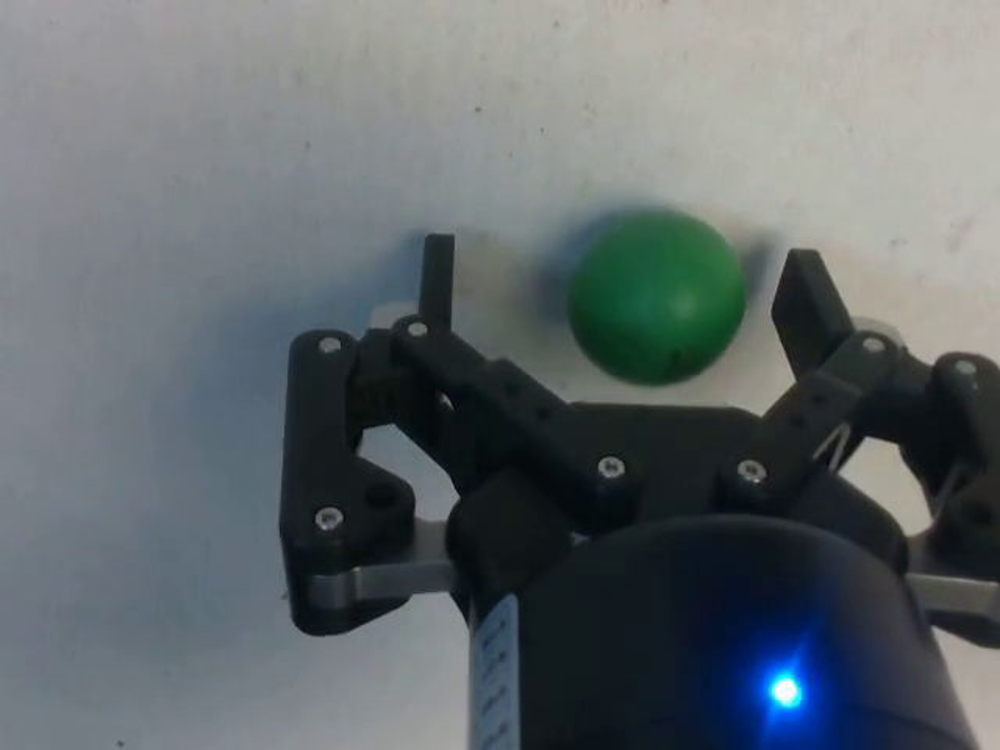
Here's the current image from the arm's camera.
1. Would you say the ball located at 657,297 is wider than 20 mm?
yes
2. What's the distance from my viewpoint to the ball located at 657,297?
21.7 cm
